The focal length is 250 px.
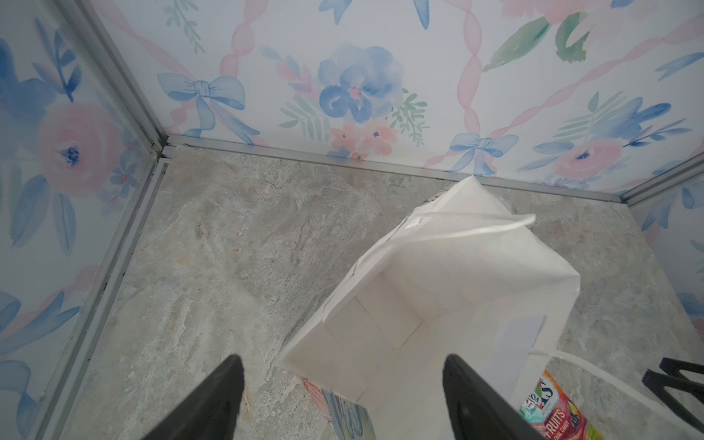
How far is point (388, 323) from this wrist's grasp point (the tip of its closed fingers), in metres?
0.343

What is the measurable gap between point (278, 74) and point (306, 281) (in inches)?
13.03

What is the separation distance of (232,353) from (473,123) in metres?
0.576

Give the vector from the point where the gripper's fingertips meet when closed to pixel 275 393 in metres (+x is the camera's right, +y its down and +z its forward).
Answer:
(-0.099, 0.172, 0.255)

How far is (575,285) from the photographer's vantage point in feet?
0.624

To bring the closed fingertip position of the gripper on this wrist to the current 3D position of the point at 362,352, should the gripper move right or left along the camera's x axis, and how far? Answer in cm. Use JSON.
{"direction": "right", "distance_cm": 2.5}

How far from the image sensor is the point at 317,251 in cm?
44.8

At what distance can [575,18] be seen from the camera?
1.151ft

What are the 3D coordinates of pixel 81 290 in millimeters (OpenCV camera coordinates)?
(-419, 95, 388)

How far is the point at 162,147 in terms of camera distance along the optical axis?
506 mm

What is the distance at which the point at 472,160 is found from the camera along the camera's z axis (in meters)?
0.586

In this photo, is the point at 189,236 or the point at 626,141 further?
the point at 626,141

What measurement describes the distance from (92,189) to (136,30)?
237mm

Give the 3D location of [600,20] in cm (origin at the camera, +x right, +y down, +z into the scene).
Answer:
(36.4, -27.5, 35.3)

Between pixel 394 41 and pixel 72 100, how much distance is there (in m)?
0.474

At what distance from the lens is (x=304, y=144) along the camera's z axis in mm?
540

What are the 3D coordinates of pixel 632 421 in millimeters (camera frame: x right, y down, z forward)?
(492, 313, 422)

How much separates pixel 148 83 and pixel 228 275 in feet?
1.127

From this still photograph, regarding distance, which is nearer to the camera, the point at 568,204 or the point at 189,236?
the point at 189,236

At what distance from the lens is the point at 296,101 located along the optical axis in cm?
45.7

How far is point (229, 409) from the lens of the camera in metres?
0.083

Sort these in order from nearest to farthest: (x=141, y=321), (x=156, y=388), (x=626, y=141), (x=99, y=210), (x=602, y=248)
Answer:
(x=156, y=388) → (x=141, y=321) → (x=99, y=210) → (x=626, y=141) → (x=602, y=248)

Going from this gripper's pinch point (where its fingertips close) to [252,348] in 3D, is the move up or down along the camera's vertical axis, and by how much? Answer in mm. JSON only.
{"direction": "down", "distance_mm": 121}

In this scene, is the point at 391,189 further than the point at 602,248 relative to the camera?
No

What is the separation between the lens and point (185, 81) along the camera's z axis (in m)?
0.425

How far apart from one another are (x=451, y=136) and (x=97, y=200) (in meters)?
0.660

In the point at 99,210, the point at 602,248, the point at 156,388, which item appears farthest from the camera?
the point at 602,248
